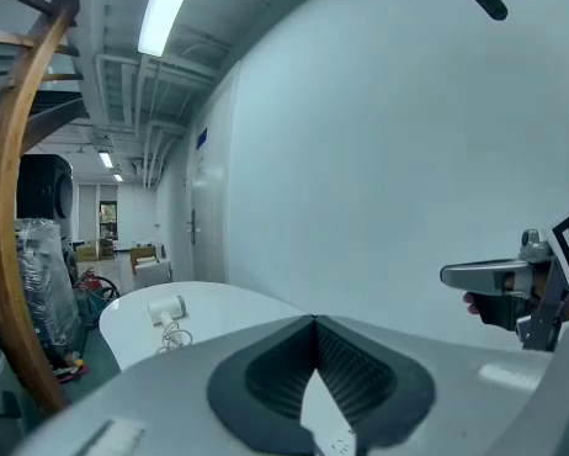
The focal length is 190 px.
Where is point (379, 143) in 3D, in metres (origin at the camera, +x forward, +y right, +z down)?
(0.387, 0.226, -0.206)

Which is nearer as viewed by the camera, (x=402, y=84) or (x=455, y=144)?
(x=455, y=144)

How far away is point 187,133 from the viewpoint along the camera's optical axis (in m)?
1.99

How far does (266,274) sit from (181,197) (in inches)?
72.48

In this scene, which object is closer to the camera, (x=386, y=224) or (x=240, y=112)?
(x=386, y=224)

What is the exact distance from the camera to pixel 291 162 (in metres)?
0.63

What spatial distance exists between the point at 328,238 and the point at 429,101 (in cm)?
43.4

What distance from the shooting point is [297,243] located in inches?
24.63

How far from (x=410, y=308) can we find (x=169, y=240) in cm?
369.8

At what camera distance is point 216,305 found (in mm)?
666

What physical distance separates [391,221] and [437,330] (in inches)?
10.83

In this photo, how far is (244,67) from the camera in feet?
3.06

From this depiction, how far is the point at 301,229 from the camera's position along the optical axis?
1.996 feet

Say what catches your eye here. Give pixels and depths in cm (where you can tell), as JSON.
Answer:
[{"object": "strip", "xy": [334, 451]}, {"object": "hair dryer", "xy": [165, 309], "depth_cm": 51.6}]

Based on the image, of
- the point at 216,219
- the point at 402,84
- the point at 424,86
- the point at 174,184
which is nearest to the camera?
the point at 424,86

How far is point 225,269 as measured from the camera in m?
1.07

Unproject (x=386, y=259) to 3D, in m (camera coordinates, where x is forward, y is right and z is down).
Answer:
(0.395, 0.237, 0.076)

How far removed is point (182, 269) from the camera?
2.29 m
